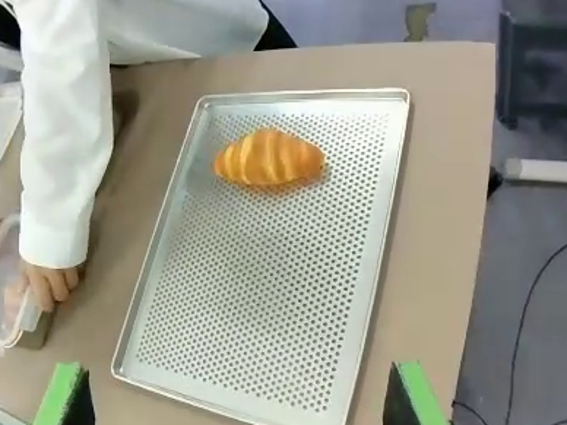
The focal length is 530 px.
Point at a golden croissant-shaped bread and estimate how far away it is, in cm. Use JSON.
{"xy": [269, 158], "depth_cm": 61.0}
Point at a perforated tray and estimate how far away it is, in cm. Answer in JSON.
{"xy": [249, 313], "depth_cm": 59.3}
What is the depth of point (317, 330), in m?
0.548
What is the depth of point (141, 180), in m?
0.757
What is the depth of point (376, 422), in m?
0.483
